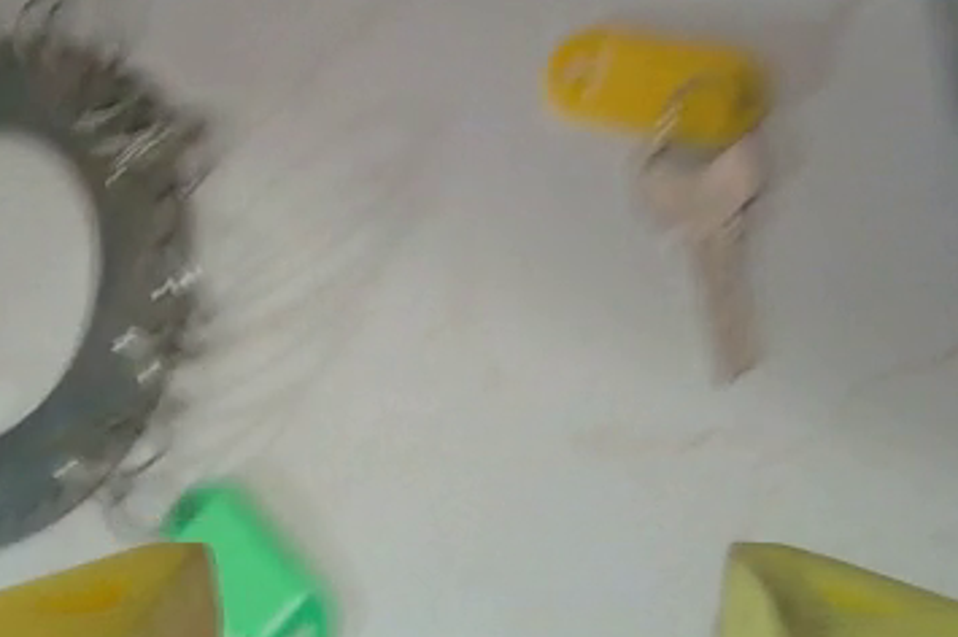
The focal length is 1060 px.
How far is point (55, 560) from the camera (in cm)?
25.8
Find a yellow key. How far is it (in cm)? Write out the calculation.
Location: (632, 82)
Endpoints: (548, 67), (766, 105)
Size in pixels = √((766 - 548)² + (105 - 67)²) = 221 px
Real size ≈ 4.9 cm
Depth = focal length × real size / size in pixels = 1060 × 4.9 / 221 = 23.5 cm
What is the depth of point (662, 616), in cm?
20.7
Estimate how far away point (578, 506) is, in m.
0.217
